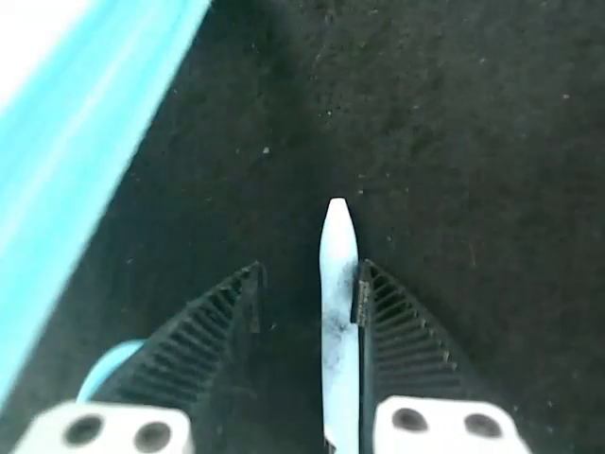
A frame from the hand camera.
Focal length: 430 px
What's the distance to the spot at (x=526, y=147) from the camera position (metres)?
Its depth is about 0.120 metres.

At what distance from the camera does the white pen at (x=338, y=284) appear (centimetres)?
13.2 centimetres from the camera.

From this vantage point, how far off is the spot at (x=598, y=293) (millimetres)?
The camera is 121 millimetres from the spot at (x=598, y=293).

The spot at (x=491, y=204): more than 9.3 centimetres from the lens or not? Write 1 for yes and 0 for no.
1

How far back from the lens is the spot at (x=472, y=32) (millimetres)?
I'd say 119 millimetres.

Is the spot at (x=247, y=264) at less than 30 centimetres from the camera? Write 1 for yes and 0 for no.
1

